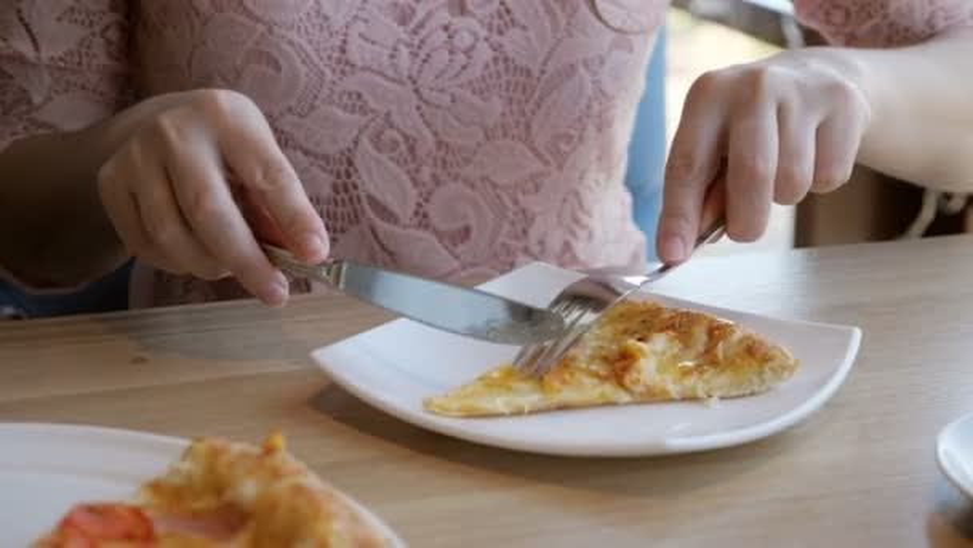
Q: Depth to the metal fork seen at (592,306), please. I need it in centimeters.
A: Around 98.7 centimeters.
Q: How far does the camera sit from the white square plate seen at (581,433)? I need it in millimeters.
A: Maybe 878 millimeters.
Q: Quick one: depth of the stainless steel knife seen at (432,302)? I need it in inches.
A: It's 37.2 inches away.
